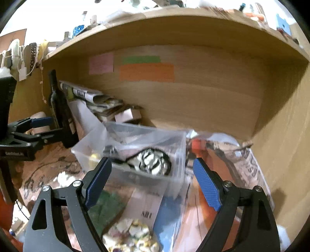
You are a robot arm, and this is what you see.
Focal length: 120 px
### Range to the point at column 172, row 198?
0.222 metres

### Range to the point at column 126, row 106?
0.408 metres

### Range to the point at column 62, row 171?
0.256 metres

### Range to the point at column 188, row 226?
0.158 metres

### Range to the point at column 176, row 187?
0.196 metres

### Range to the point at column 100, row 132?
0.358 metres

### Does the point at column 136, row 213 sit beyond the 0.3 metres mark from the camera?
nope

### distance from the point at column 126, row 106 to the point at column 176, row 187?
0.310 metres

